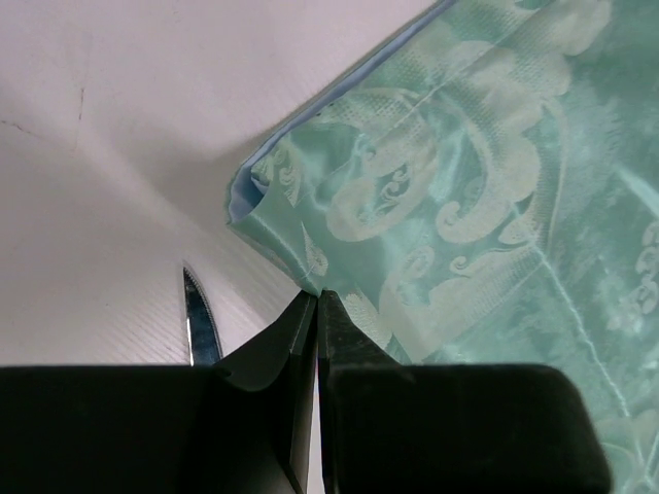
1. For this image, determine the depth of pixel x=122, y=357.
185 millimeters
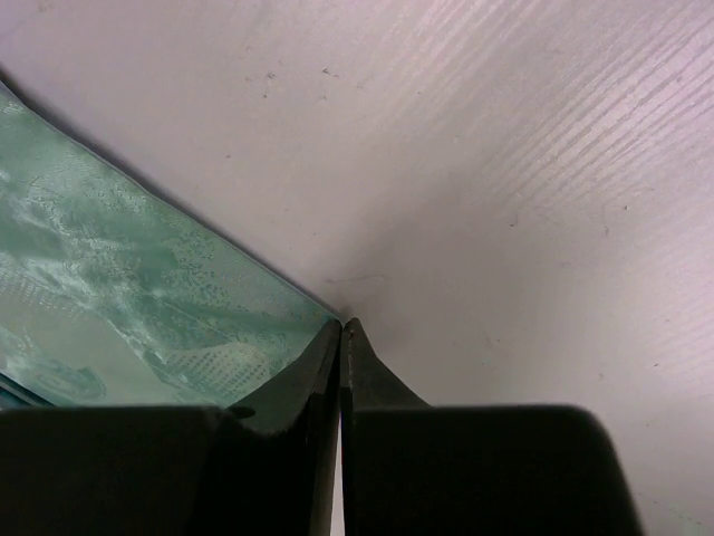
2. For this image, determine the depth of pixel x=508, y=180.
120 millimeters
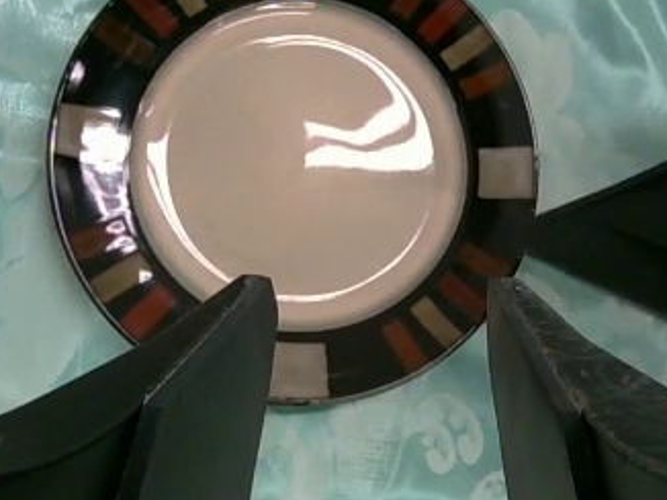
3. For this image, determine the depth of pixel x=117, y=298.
357 millimeters
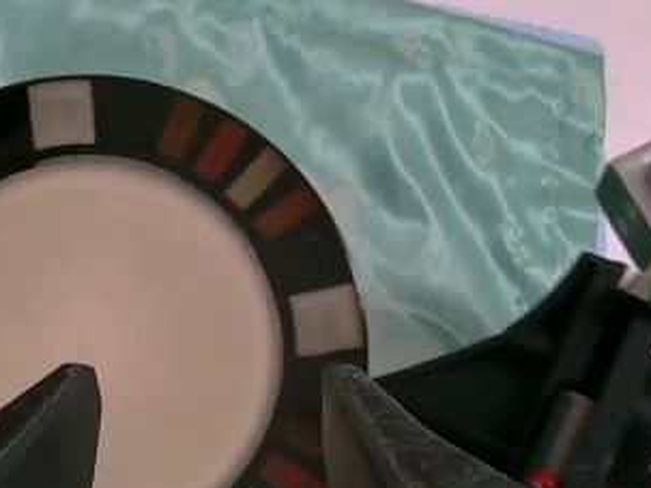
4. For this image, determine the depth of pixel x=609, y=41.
566 millimeters
